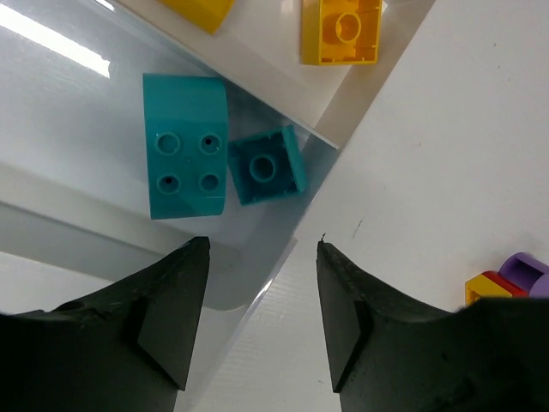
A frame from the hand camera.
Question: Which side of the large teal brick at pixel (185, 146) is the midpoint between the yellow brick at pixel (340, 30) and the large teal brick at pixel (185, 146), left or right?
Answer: Right.

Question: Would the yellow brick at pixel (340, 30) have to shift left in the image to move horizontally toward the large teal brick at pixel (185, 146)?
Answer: Yes.

